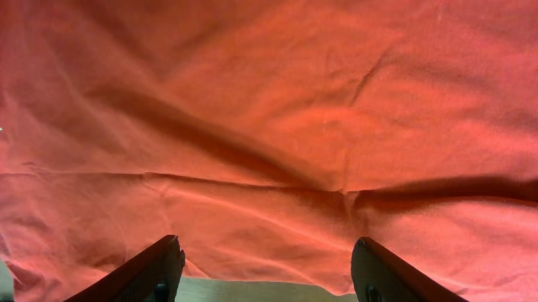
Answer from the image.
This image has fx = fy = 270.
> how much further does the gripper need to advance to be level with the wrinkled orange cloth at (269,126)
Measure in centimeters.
12.1
